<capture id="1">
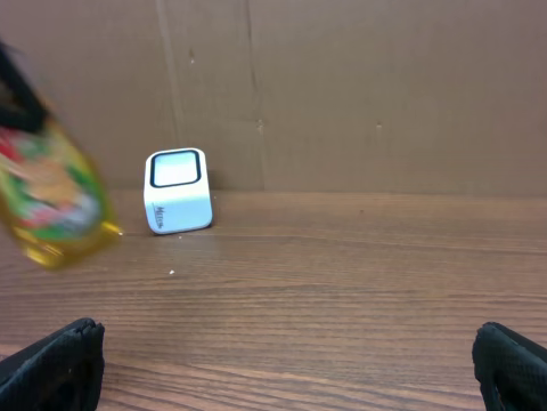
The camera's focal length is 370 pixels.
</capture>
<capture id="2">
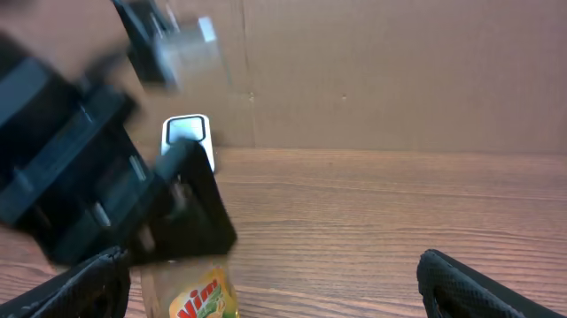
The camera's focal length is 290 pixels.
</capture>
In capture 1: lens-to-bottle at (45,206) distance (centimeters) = 22.1
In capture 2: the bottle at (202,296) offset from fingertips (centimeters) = left 5.1, down 8.8, forward 6.0
